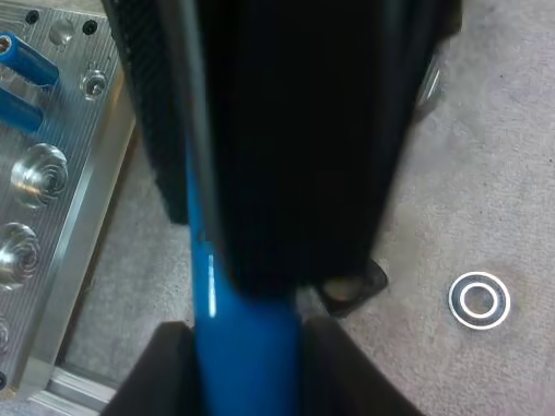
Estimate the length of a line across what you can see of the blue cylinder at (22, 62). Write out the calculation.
Physical size ≈ 1.6 cm
Edges: (16, 71), (33, 49)
Apparent size = √((33 - 16)² + (71 - 49)²) = 28 px
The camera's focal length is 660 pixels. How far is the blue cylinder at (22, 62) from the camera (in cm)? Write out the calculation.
Depth = focal length · physical size / apparent size = 660 · 1.6 / 28 = 37.7 cm
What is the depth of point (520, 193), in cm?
36.8
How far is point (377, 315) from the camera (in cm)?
37.8
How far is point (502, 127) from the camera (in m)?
0.379
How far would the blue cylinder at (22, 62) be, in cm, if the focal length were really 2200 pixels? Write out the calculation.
Depth = focal length · physical size / apparent size = 2200 · 1.6 / 28 = 125.7 cm
